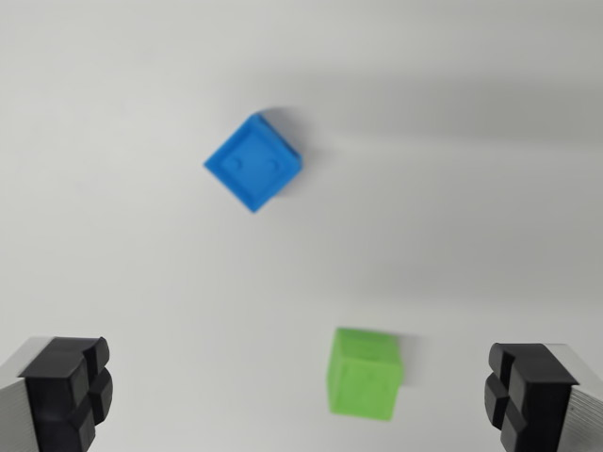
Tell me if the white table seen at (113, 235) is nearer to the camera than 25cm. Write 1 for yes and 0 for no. 0
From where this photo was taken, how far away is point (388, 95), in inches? 15.6in
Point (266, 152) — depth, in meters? 0.361m
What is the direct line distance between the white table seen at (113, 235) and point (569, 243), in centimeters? 40.7cm
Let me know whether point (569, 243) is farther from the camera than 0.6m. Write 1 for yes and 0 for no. 0
